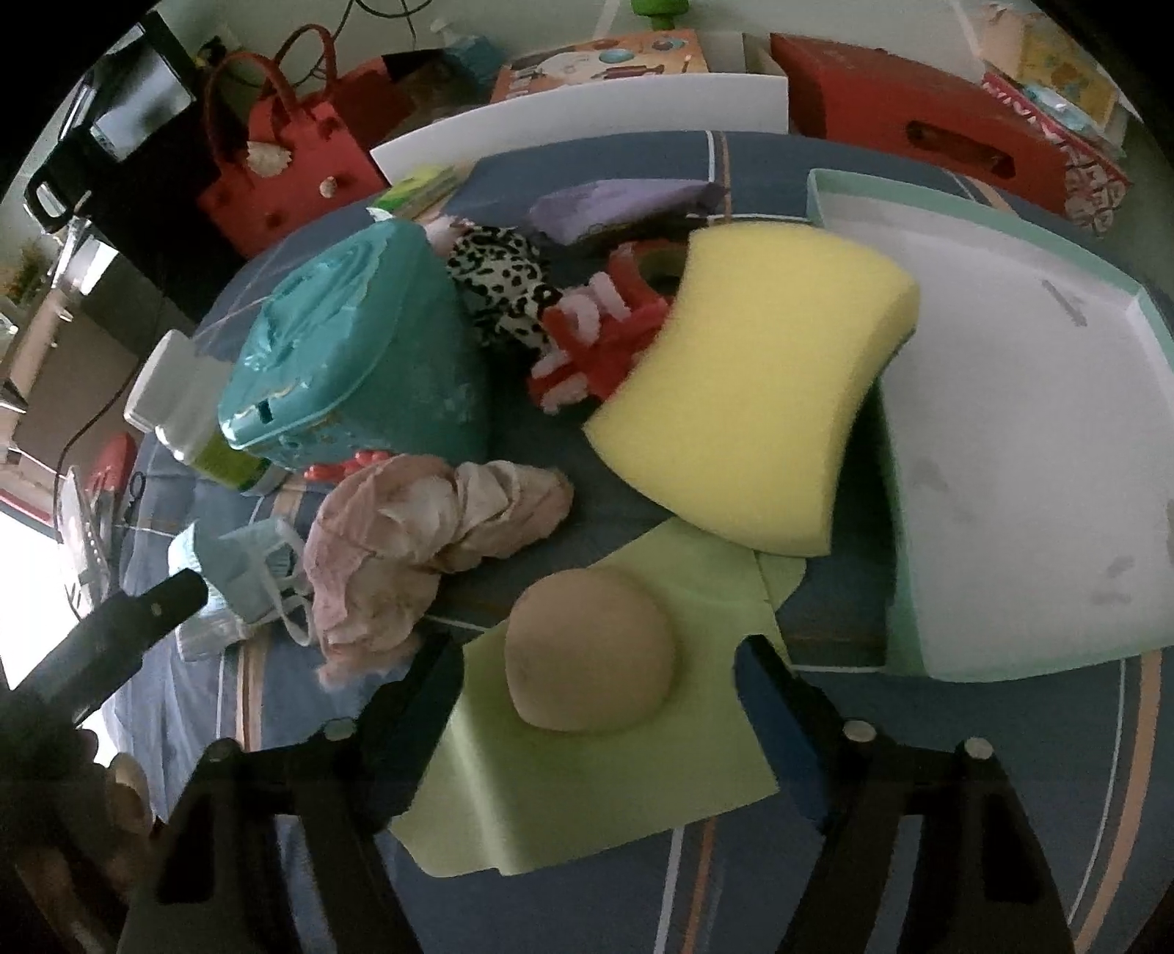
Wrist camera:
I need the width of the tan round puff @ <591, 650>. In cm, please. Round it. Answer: I'd put it at 5 cm.
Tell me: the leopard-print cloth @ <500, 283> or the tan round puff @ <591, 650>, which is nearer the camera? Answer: The tan round puff, I think.
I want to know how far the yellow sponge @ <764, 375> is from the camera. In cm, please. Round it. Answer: Close to 11 cm.
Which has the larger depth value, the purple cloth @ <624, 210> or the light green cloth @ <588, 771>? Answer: The purple cloth is more distant.
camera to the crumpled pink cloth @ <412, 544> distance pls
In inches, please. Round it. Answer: The crumpled pink cloth @ <412, 544> sits about 5 in away.
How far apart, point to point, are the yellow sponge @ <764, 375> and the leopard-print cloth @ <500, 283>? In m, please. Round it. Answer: That's roughly 0.10 m.
